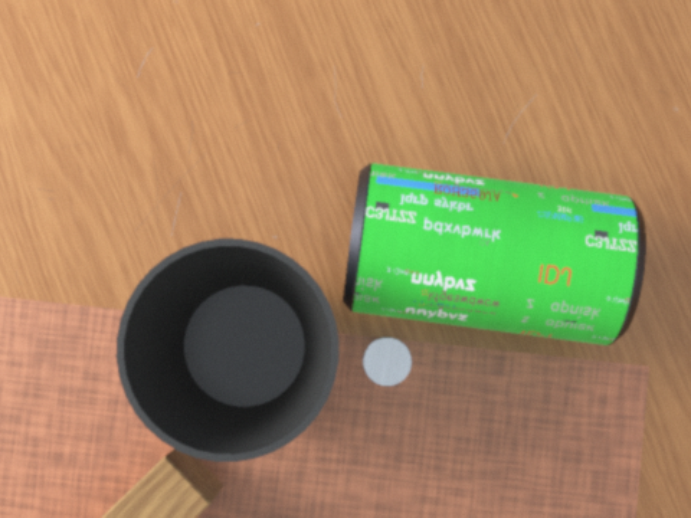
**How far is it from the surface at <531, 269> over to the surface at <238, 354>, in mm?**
145

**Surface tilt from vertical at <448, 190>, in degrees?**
47

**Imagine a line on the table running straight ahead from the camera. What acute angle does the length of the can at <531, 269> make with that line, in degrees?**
86

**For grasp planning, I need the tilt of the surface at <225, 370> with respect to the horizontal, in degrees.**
0

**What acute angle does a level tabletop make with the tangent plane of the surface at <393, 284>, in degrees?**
37

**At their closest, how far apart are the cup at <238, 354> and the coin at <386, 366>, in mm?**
24

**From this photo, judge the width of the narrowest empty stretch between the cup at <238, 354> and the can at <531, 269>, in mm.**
12

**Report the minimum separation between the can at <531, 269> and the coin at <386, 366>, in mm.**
19

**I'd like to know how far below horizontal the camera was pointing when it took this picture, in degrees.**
86

